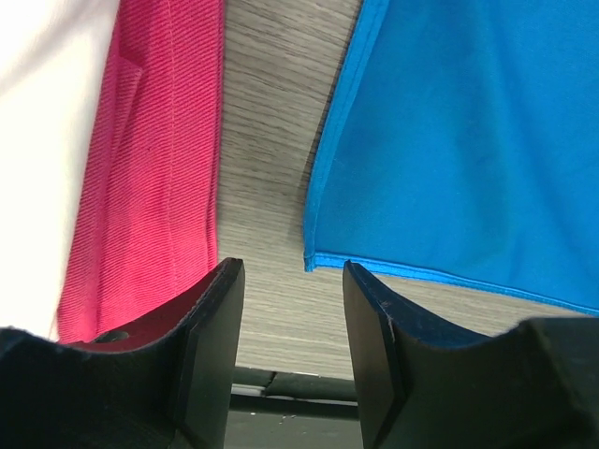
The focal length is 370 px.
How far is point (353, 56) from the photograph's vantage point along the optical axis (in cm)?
13.8

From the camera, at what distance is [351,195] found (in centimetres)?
17.1

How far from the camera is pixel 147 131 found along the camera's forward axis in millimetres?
137

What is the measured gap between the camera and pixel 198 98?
135 mm

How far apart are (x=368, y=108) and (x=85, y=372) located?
137mm

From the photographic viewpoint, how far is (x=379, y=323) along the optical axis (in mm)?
88

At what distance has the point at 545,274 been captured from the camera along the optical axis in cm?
21.5

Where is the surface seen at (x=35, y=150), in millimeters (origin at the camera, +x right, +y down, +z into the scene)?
(-80, -23, 110)

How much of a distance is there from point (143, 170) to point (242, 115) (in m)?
0.045

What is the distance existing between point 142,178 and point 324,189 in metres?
0.077

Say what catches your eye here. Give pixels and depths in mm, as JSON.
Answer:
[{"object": "pink cloth", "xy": [151, 168], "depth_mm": 147}, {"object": "white cloth", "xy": [37, 94], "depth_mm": 103}]

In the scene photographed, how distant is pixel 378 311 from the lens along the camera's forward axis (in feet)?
0.305

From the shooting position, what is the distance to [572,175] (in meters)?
0.182

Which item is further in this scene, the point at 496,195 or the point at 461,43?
the point at 496,195

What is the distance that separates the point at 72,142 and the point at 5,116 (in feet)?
0.057

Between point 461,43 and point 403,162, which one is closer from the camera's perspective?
point 461,43

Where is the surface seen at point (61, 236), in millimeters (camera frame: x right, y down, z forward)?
(-82, 3, 125)

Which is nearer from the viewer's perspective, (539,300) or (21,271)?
(21,271)
